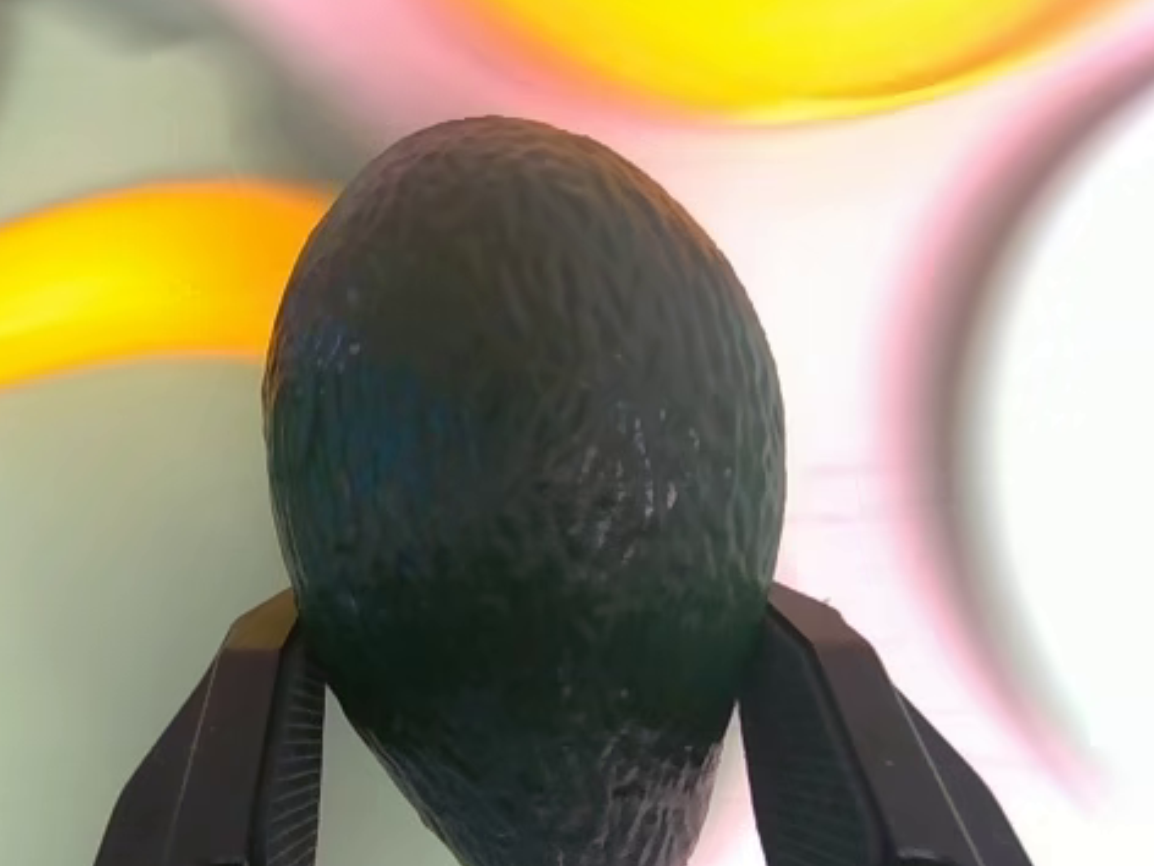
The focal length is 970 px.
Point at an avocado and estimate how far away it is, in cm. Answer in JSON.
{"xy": [526, 414], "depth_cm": 9.1}
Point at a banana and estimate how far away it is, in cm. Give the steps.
Location: (50, 280)
Edge pixels: (52, 207), (77, 367)
Apparent span = sqrt((77 - 52)^2 + (367 - 207)^2) = 162 px
Physical span: about 4.0 cm
Depth = focal length * physical span / apparent span = 970 * 4.0 / 162 = 24.0 cm
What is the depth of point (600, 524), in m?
0.09
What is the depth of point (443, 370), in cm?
9.2
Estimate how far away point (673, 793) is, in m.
0.12
